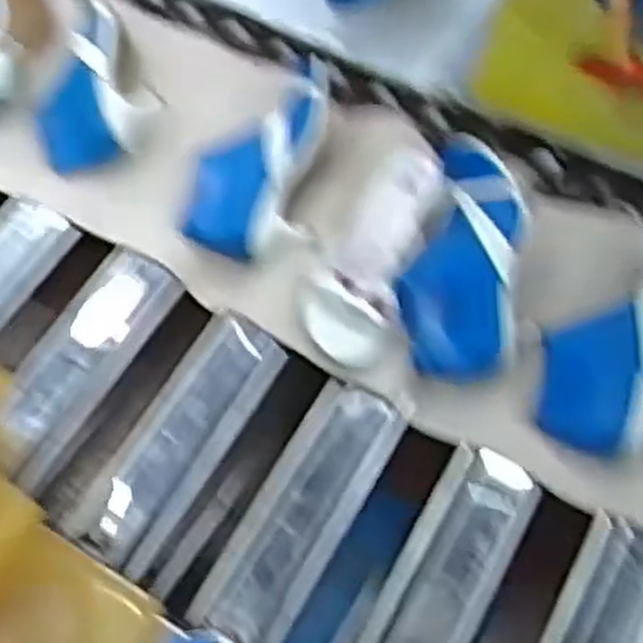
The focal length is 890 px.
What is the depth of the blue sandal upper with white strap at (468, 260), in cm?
84.9
